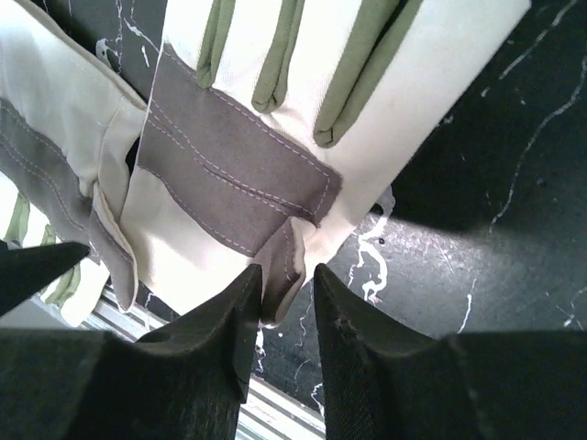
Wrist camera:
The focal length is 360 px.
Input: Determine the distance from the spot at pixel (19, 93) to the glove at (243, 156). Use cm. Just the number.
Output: 20.6
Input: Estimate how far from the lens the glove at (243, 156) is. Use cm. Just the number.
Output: 18.1
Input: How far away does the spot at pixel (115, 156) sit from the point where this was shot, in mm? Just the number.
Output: 228
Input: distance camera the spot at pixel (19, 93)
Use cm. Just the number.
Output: 26.4
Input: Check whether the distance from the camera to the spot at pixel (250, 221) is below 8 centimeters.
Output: No.
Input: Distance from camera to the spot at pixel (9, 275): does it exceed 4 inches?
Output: Yes.
